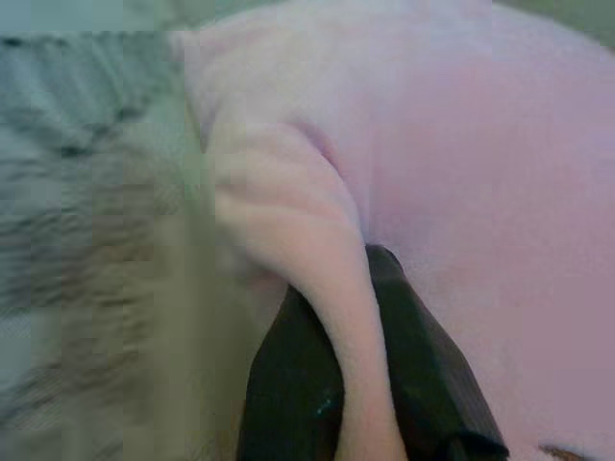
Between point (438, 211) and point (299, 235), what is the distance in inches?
1.96

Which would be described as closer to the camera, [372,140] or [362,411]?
[362,411]

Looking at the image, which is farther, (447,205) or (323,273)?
(447,205)

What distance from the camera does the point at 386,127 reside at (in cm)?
11.0

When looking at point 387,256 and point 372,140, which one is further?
point 372,140

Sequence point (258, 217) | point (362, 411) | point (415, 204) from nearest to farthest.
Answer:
point (362, 411), point (258, 217), point (415, 204)

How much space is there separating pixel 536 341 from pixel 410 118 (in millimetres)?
66

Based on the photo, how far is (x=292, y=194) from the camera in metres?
0.08

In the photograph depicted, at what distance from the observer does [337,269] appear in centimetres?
6.4

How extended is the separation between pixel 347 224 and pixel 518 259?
0.05 m

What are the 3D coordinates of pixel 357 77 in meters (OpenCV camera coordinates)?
(0.014, -0.045, 0.117)

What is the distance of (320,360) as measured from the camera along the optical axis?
0.06 meters

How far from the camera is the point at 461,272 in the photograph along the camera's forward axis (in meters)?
0.10

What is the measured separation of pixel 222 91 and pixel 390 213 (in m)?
0.07

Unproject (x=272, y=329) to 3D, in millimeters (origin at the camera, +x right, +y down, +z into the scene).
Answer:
(-6, 17, 65)

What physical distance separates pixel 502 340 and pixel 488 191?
41mm

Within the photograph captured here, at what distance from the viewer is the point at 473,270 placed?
0.10 m

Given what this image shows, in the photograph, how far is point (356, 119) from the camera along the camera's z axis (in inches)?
4.16

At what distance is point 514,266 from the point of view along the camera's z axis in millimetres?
97

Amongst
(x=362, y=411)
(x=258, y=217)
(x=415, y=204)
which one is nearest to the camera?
(x=362, y=411)

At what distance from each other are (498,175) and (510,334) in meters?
0.04

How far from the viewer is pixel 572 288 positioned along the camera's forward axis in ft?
0.31

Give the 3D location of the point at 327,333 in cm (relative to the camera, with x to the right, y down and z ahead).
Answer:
(0.3, 1.6, 6.0)
